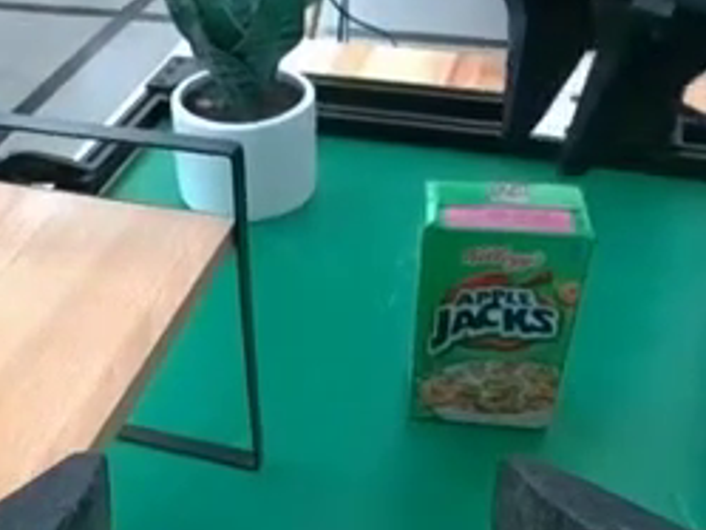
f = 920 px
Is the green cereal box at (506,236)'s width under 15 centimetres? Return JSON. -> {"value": true}
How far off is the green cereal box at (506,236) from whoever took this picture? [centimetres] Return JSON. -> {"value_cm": 40.4}
